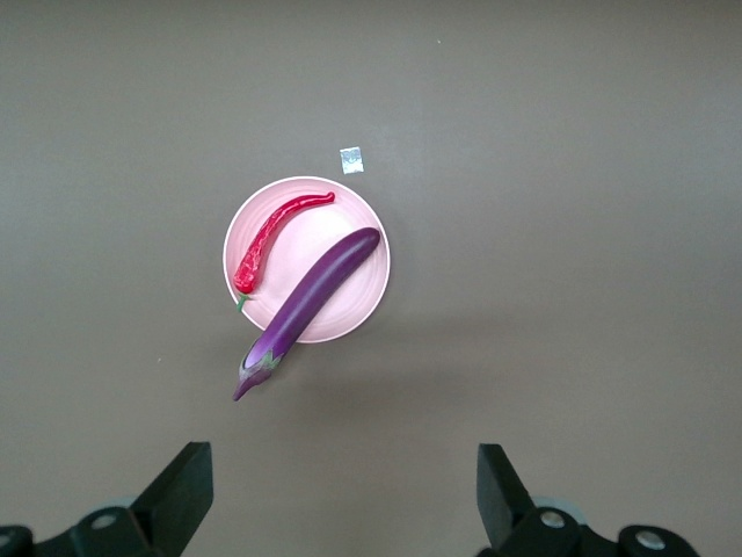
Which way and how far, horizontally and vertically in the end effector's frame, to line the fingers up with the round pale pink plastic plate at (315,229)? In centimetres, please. Move 6.1 centimetres to the left and 9.4 centimetres up.
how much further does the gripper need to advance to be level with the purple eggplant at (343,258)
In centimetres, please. About 35.2 centimetres.
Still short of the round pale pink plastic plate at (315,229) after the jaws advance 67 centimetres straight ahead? No
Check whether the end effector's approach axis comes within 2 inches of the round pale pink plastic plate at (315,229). No
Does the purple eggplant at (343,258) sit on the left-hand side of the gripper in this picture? Yes
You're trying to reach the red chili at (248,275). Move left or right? Left.
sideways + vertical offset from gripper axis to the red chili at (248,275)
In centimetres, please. In the tool frame, pointing the fingers straight at the red chili at (248,275) calls for a shift of 13.7 centimetres to the left and 4.0 centimetres up.
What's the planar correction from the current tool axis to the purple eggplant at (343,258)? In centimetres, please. The alignment correction needed for the purple eggplant at (343,258) in the tool frame is 2.5 centimetres to the left and 6.0 centimetres up.
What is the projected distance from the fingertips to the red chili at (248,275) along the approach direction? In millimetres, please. Roughly 364 millimetres ahead of the tips.
